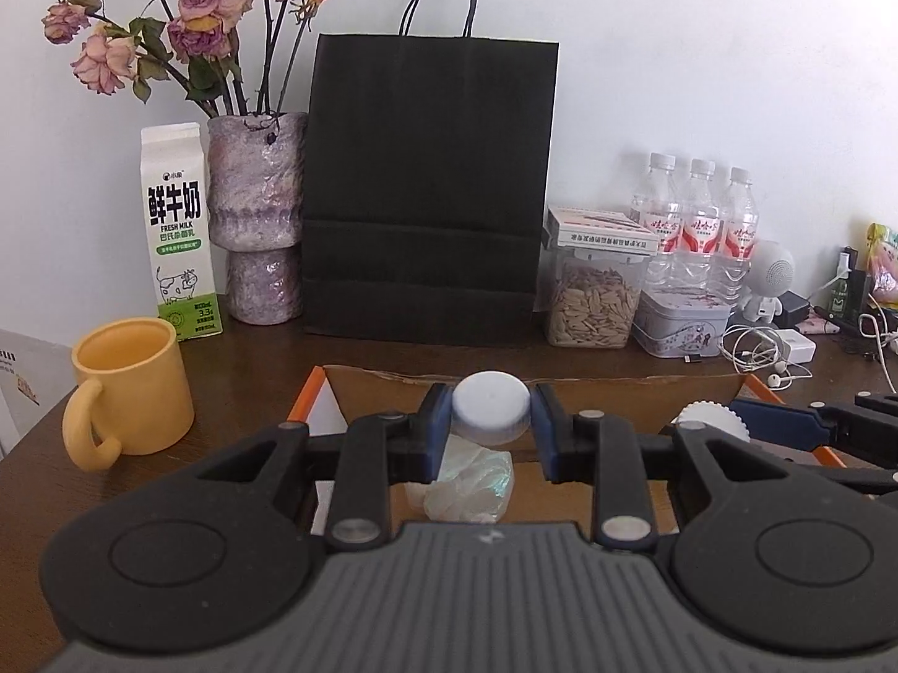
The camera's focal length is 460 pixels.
[request] Sweeping the small white bottle cap at (489,400) farther from the yellow mug at (132,398): fingers go on which side of the small white bottle cap at (489,400), left or right, in the camera view?
[reply] left
[request] If I flick the yellow mug at (132,398) sideways toward whichever left-or-right border of the image is farthest, does it go right or left?
[reply] right
[request] With fake shallow focus locked on the nearest part of the scene, which of the small white bottle cap at (489,400) or the yellow mug at (132,398) would look softer?
[reply] the yellow mug
